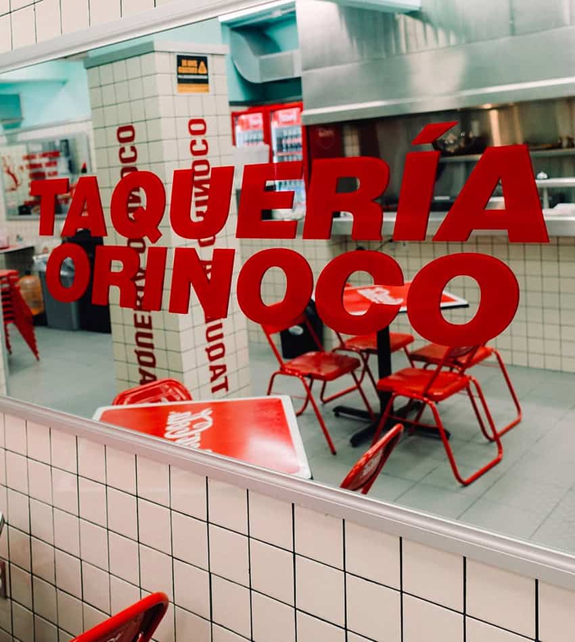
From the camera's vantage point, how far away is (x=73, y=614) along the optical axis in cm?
259

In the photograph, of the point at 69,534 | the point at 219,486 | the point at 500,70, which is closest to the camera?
the point at 500,70

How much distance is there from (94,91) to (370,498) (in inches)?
76.4

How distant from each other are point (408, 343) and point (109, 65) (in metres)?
1.45

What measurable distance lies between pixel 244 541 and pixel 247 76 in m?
2.76

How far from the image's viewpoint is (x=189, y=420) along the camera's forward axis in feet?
8.64

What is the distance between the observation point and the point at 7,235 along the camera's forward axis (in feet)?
11.0

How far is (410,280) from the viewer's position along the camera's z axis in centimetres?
180

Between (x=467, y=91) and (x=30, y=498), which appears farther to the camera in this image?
(x=30, y=498)

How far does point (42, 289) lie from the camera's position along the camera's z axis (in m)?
2.93

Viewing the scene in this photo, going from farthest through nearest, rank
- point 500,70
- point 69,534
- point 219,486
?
point 69,534 > point 219,486 > point 500,70

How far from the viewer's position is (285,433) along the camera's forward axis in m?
2.44

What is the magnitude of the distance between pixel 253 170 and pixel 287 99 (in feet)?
1.66

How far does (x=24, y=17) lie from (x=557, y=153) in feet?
6.39

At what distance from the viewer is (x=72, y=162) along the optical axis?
2.94m

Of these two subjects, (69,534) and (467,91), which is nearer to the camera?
(467,91)

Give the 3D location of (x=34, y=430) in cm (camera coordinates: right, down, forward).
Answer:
(-89, 39, 272)

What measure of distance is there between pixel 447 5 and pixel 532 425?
3.44ft

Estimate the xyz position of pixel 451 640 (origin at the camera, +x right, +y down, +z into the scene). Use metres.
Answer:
(0.35, 0.69, 1.67)

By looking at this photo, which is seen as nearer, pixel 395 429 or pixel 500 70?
pixel 500 70

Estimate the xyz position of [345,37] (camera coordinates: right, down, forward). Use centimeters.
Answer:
(15, -72, 197)

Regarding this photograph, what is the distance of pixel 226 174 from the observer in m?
2.12

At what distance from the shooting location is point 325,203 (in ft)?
6.33
